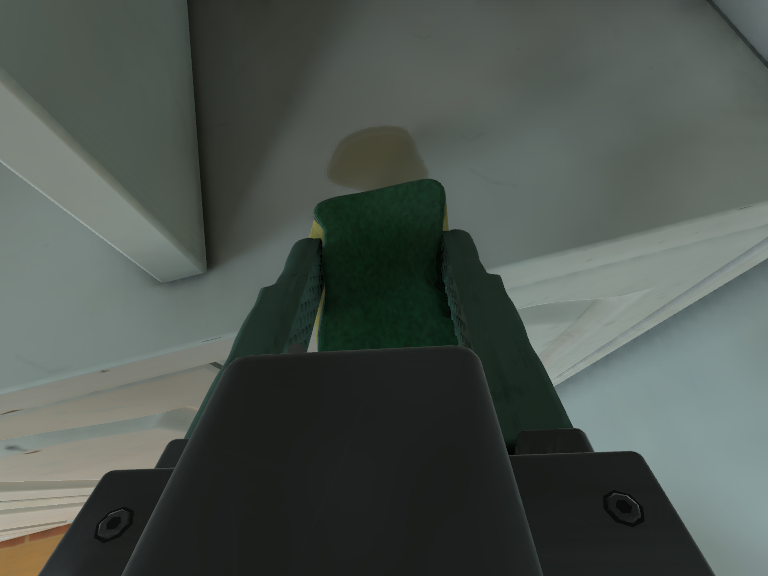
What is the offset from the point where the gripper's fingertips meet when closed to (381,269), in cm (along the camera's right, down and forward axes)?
(0.0, 0.7, -1.0)

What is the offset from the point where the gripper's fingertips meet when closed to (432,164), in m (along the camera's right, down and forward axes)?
(0.030, -0.061, 0.086)

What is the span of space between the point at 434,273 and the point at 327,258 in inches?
1.57

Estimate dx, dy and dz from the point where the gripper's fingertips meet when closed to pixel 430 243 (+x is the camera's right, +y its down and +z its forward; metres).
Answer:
(0.018, -0.003, -0.010)

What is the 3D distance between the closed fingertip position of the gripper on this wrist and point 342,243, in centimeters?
1.9

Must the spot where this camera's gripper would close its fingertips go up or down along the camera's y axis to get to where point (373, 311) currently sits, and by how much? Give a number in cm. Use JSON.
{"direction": "down", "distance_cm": 2.2}

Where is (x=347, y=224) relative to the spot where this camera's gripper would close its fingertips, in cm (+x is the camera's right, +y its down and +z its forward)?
(-1.3, -1.0, -0.8)

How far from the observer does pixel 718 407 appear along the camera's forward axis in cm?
45.1

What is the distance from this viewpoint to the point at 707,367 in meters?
0.45

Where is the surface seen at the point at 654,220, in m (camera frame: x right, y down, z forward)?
(0.148, -0.037, 0.229)

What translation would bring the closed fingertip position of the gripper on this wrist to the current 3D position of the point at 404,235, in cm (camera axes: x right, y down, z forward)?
(0.8, -0.6, -0.7)

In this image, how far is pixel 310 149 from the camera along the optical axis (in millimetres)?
265

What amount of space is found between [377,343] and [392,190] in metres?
0.06

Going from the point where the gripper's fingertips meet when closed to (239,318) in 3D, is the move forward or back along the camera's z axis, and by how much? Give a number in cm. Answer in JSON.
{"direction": "forward", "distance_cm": 5.4}

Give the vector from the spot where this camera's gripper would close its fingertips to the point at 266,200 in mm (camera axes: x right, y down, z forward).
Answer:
(-70, -38, 83)

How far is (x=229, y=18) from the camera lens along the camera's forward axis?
0.32 m

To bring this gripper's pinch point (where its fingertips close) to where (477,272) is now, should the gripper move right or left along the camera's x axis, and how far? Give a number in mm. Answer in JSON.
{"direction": "right", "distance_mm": 30}

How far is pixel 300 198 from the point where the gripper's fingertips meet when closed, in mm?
104

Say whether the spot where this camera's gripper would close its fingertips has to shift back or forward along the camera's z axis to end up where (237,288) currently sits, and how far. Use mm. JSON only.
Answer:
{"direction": "forward", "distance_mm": 61}
